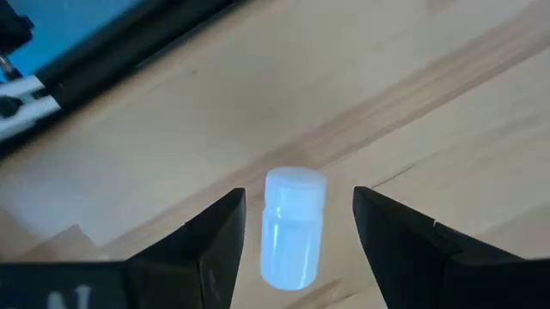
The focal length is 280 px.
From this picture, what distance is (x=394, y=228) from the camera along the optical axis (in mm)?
77

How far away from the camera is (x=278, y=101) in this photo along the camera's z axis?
154 millimetres

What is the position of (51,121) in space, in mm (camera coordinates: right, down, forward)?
(-123, -18, 153)

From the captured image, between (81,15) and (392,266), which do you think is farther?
(81,15)

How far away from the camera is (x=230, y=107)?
0.154 metres

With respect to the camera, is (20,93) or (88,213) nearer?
(20,93)

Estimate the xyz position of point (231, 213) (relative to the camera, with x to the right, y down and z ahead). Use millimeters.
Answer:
(-12, 17, 81)

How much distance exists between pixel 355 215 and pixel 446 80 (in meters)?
0.103

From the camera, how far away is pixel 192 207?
0.561 ft

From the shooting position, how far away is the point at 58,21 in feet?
0.457

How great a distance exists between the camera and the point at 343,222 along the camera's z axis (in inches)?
7.00

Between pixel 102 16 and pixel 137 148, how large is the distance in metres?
0.070

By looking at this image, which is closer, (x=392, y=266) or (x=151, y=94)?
(x=392, y=266)

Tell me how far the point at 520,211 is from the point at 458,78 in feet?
0.335

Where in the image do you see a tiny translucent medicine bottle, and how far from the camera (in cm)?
(289, 236), 14.3 cm

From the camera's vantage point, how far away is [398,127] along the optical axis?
0.527ft

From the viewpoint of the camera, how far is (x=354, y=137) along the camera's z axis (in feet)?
0.530

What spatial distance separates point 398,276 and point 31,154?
0.194 meters
